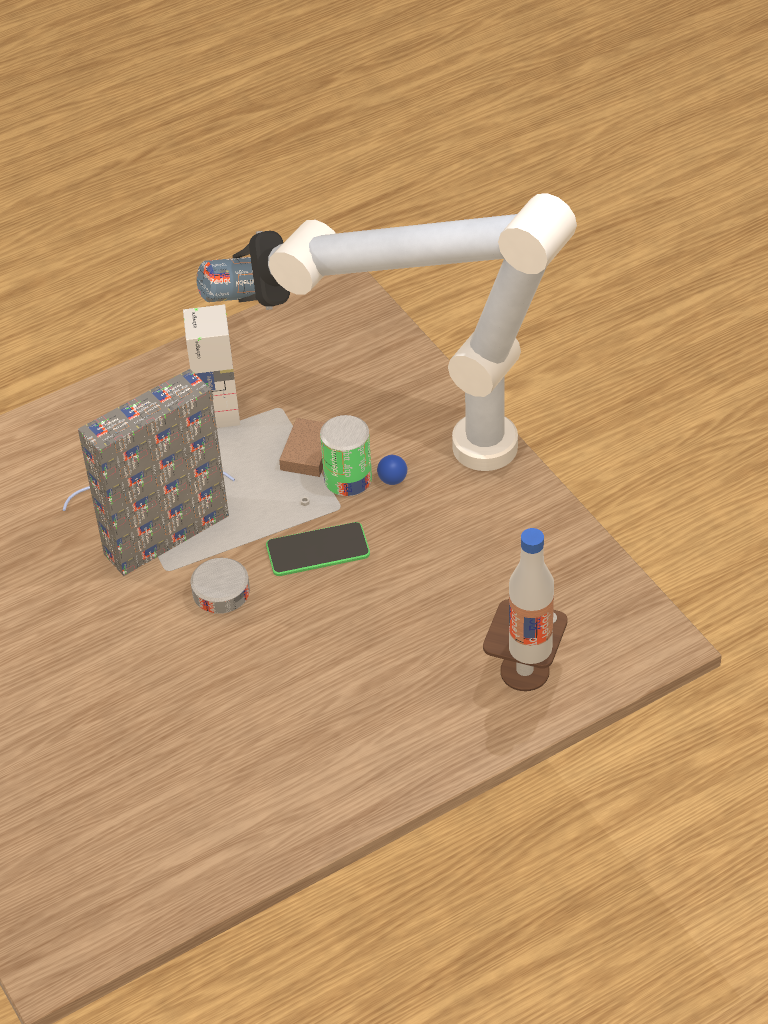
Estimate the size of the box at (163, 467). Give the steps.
Physical size ≈ 20.4 cm
Edge pixels: (94, 505), (217, 439)
Size in the image = √((217 − 94)² + (505 − 439)²) = 140 px
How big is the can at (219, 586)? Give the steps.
Physical size ≈ 8.5 cm
Edge pixels: (191, 586), (249, 586)
Size in the image = 249 − 191 = 58 px
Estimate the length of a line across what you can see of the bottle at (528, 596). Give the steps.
Physical size ≈ 5.9 cm
Edge pixels: (509, 596), (553, 596)
Size in the image = 553 − 509 = 44 px
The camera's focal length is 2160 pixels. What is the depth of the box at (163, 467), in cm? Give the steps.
Depth = focal length × physical size ÷ size in the image = 2160 × 20.4 ÷ 140 = 314.7 cm
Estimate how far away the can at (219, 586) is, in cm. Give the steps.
Depth = focal length × physical size ÷ size in the image = 2160 × 8.5 ÷ 58 = 316.6 cm
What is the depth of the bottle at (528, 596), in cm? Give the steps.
Depth = focal length × physical size ÷ size in the image = 2160 × 5.9 ÷ 44 = 289.6 cm
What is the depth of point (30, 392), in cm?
455.2
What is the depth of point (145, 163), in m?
5.049
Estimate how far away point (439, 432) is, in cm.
340.1
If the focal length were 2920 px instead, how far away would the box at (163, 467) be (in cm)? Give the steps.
Depth = focal length × physical size ÷ size in the image = 2920 × 20.4 ÷ 140 = 425.5 cm
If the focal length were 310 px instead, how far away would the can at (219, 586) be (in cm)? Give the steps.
Depth = focal length × physical size ÷ size in the image = 310 × 8.5 ÷ 58 = 45.4 cm
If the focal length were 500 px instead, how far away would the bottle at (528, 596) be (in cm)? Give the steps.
Depth = focal length × physical size ÷ size in the image = 500 × 5.9 ÷ 44 = 67.0 cm
